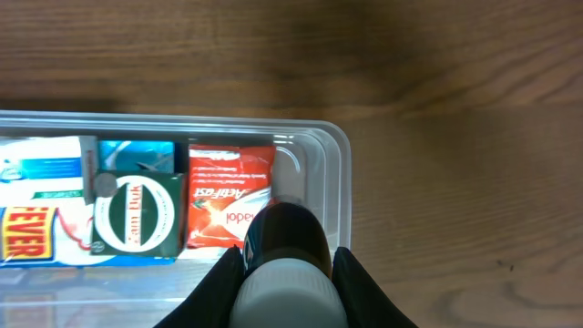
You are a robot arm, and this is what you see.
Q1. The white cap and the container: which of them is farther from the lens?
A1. The container.

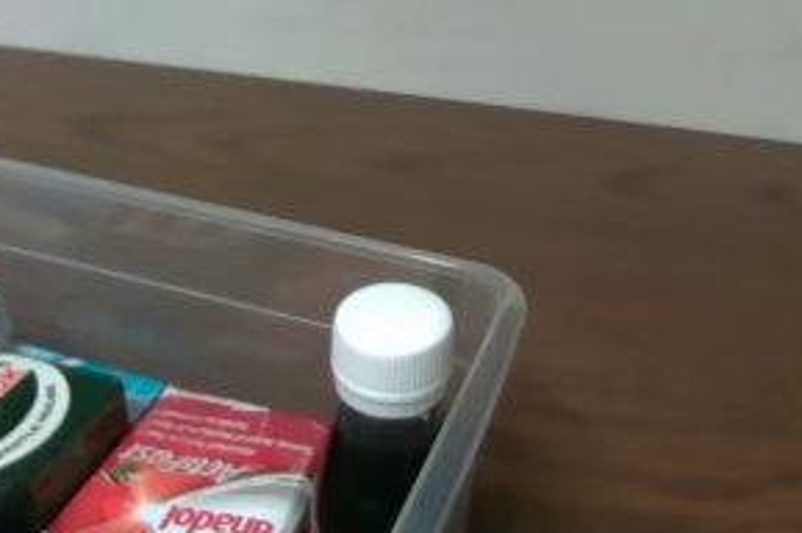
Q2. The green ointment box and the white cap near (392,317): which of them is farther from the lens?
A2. The green ointment box.

